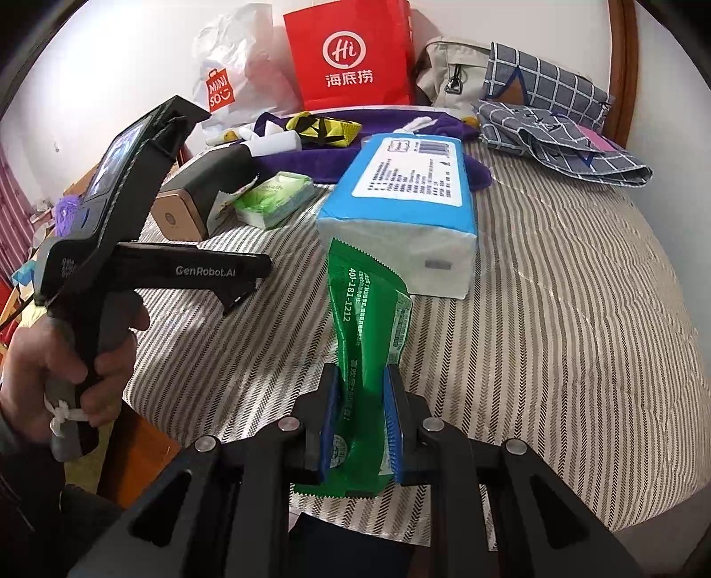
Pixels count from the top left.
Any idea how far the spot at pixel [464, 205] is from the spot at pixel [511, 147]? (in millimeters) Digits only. 265
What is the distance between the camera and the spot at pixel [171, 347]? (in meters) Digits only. 0.174
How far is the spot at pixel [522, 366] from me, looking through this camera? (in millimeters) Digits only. 140
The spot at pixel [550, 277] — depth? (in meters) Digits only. 0.176
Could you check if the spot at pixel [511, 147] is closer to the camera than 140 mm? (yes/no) no
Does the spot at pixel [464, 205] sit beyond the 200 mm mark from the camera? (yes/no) no
